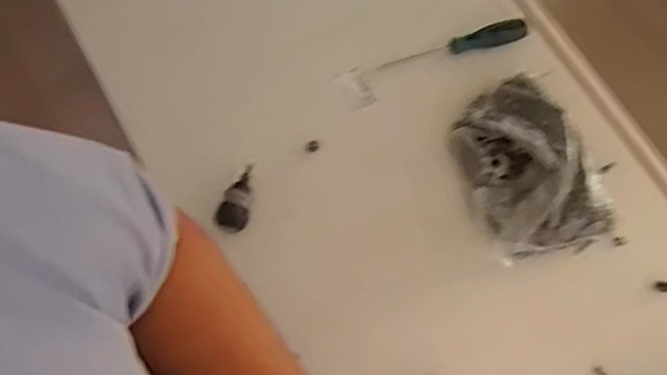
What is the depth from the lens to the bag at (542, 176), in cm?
74.9
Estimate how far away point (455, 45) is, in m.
0.80
